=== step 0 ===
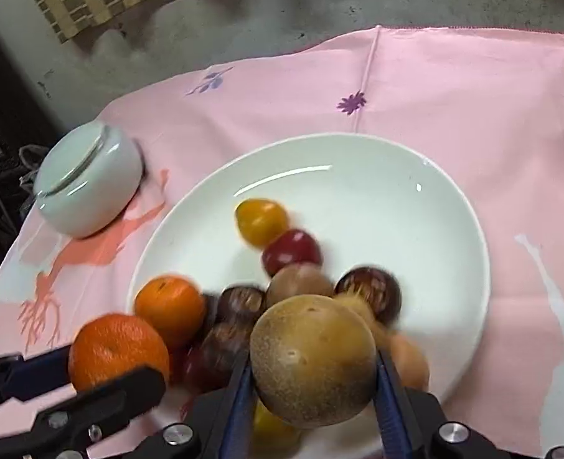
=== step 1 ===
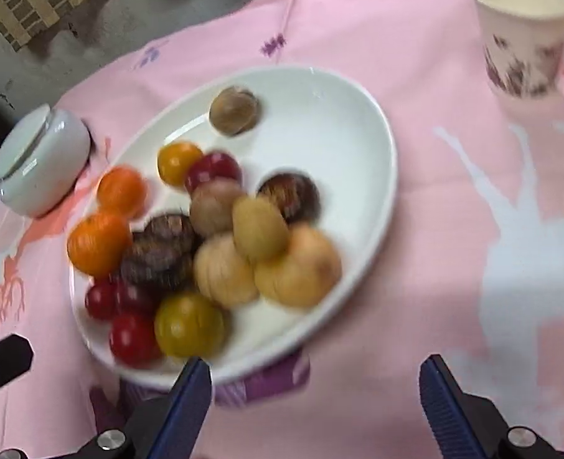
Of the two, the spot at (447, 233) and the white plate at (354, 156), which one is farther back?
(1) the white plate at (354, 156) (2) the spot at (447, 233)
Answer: (1)
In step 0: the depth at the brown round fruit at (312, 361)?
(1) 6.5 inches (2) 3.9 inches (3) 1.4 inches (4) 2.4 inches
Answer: (2)
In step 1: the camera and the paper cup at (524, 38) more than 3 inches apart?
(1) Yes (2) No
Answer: (1)
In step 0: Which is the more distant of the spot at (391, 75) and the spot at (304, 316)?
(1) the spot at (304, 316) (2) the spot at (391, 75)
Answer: (2)
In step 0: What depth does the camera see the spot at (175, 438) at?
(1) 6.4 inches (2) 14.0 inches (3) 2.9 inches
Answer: (3)
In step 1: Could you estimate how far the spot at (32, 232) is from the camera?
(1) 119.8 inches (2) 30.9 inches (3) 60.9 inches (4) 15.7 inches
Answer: (4)
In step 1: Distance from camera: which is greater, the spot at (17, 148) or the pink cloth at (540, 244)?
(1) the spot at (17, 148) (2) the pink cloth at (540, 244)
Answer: (1)
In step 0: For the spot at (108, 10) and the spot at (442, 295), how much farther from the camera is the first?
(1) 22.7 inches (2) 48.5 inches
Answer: (1)
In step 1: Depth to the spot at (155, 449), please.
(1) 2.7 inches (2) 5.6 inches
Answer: (1)
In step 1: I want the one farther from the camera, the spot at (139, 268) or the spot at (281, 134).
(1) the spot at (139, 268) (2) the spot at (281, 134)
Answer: (2)
